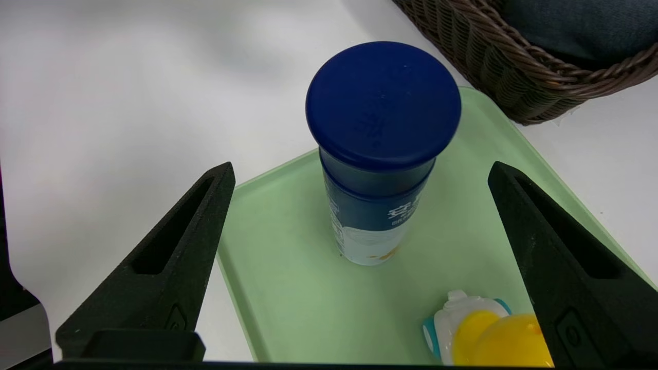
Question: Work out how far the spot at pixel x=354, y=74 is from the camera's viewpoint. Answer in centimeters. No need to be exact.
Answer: 11 cm

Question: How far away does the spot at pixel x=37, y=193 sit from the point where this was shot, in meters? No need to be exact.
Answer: 0.30 m

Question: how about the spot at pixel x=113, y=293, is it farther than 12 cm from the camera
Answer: No

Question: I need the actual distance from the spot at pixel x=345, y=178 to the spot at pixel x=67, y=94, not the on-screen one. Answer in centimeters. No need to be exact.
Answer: 38 cm

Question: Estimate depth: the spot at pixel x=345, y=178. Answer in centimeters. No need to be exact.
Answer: 11 cm

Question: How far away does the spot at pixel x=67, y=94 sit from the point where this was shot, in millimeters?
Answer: 348 mm

